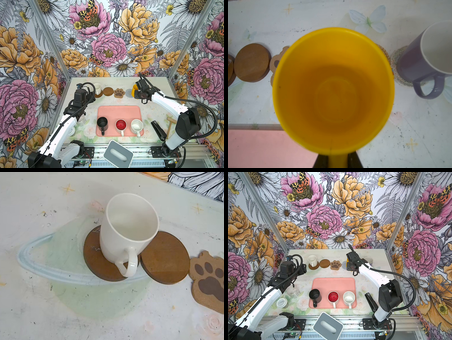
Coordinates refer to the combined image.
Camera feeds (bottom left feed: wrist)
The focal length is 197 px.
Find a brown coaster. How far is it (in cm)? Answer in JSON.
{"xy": [94, 257], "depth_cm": 35.2}
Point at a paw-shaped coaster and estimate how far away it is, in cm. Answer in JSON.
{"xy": [212, 281], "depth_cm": 41.1}
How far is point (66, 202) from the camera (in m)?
0.40
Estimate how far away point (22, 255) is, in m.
0.33
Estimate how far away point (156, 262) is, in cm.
38.5
